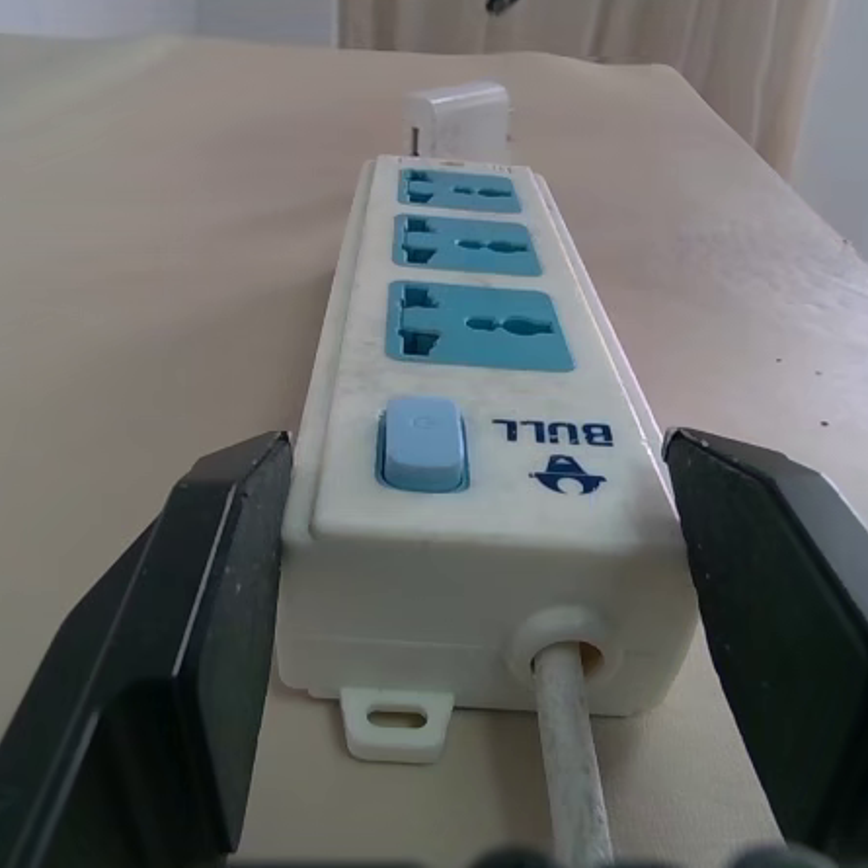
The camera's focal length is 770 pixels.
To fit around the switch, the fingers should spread 1.1 cm.
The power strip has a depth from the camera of 10.1 cm.
